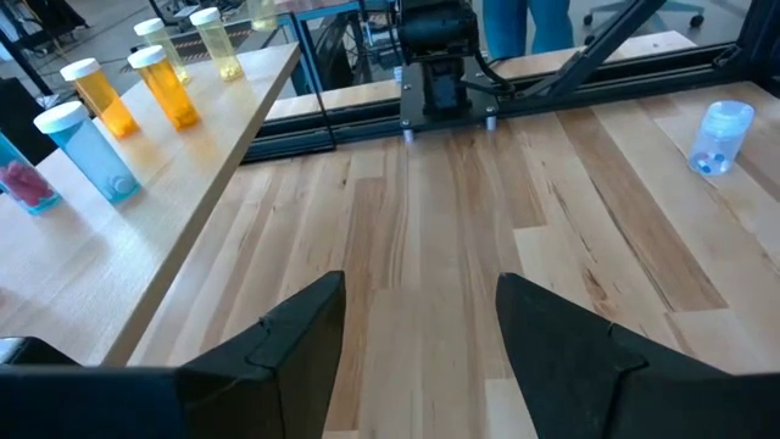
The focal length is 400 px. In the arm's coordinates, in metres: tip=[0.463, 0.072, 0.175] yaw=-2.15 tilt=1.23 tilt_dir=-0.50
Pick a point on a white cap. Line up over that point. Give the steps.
White cap: at (68, 114)
Spot straight below the gripper: below the image
Error right in the image ≈ -0.197 m
Error up in the image ≈ 0.142 m
Image right, in the arm's axes = (cos(yaw), sin(yaw)) = (cos(-2.15), sin(-2.15)) = (-0.547, -0.837)
Image up, in the arm's axes = (-sin(yaw), cos(yaw)) = (0.837, -0.547)
Move = error right · image right + error up · image up = -0.197 · (-0.547, -0.837) + 0.142 · (0.837, -0.547) = (0.227, 0.087) m
Goal = tip + move = (0.463, 0.072) + (0.227, 0.087) = (0.690, 0.159) m
Length of the move = √(0.227² + 0.087²) = 0.243 m
Already lined up (within 0.02 m)? 0.243 ≥ 0.02, so no
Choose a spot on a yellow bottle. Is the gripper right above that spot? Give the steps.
Yellow bottle: at (148, 60)
Spot straight below the gripper: below the image
Error right in the image ≈ -0.193 m
Error up in the image ≈ 0.232 m
Image right, in the arm's axes = (cos(yaw), sin(yaw)) = (cos(-2.15), sin(-2.15)) = (-0.547, -0.837)
Image up, in the arm's axes = (-sin(yaw), cos(yaw)) = (0.837, -0.547)
Move = error right · image right + error up · image up = -0.193 · (-0.547, -0.837) + 0.232 · (0.837, -0.547) = (0.300, 0.035) m
Goal = tip + move = (0.463, 0.072) + (0.300, 0.035) = (0.763, 0.107) m
Length of the move = √(0.300² + 0.035²) = 0.302 m
Lined up (within 0.02 m)? 0.302 ≥ 0.02, so no
